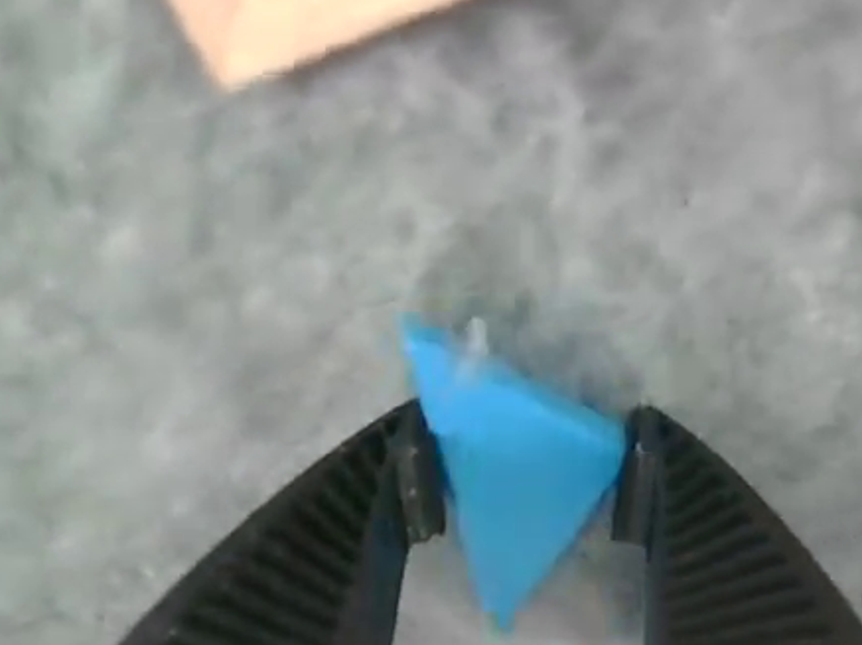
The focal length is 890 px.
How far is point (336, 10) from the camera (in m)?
0.089
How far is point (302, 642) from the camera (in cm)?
8.4
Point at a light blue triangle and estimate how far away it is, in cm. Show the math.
Pixel: (511, 484)
Edges: (447, 476), (623, 424)
Apparent span = √((623 - 447)² + (476 - 424)²) = 184 px
True span ≈ 2.3 cm
Distance from the camera = focal length · true span / apparent span = 890 · 2.3 / 184 = 11.1 cm
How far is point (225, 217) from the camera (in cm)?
10.7
